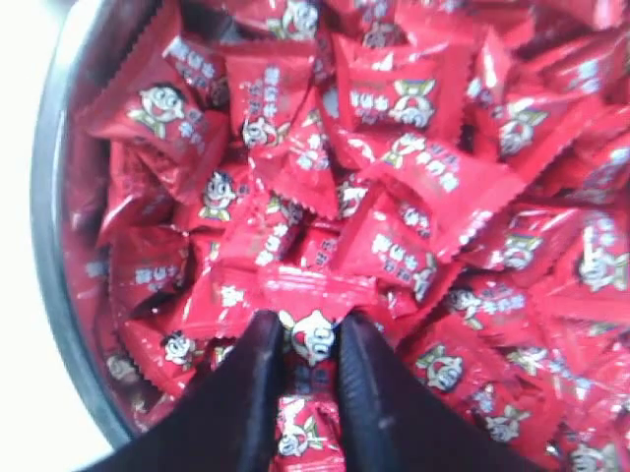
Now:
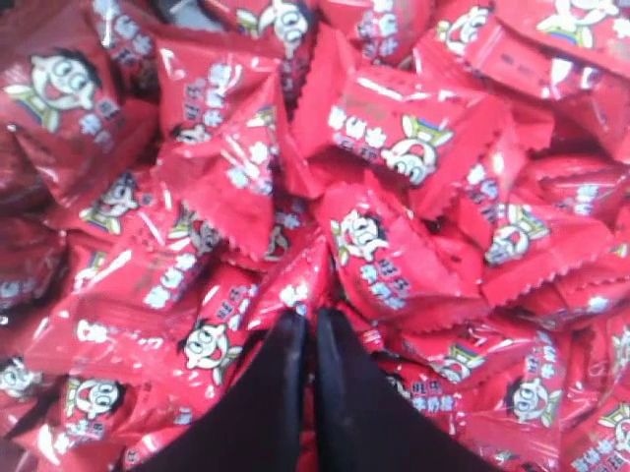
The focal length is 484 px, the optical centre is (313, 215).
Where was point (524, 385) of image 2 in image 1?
[588, 257]
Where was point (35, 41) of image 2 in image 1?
[138, 81]
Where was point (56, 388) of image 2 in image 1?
[207, 356]
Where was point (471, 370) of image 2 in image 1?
[532, 251]
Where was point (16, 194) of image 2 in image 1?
[149, 205]
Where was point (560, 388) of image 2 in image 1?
[625, 252]
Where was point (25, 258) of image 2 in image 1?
[165, 249]
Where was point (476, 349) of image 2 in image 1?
[532, 232]
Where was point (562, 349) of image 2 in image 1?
[619, 219]
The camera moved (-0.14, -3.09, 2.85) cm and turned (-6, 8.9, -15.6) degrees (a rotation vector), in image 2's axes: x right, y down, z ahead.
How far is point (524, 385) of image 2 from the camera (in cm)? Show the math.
In image 1: (588, 257)
Lens distortion: small
With the camera's turn undone = (588, 257) rotated by (6, -8.9, 15.6) degrees = (482, 263)
Shift in y = 263 - 385 = -122 px
Pixels from centre = 263 - 215 = 48 px
Depth = (focal length * move down - pixels from centre * move ahead) / shift = (484 * (-3.09) - 48 * 2.85) / (-122) = (-1495.56 - 136.8) / (-122) = -1632.36 / (-122) = 13.4 cm
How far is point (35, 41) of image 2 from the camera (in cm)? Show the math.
In image 1: (138, 81)
Lens distortion: small
With the camera's turn undone = (138, 81) rotated by (6, -8.9, 15.6) degrees = (95, -45)
Shift in y = -45 - 41 = -86 px
Pixels from centre = -45 - 215 = -260 px
Depth = (focal length * move down - pixels from centre * move ahead) / shift = (484 * (-3.09) - (-260) * 2.85) / (-86) = (-1495.56 - (-741)) / (-86) = -754.56 / (-86) = 8.8 cm
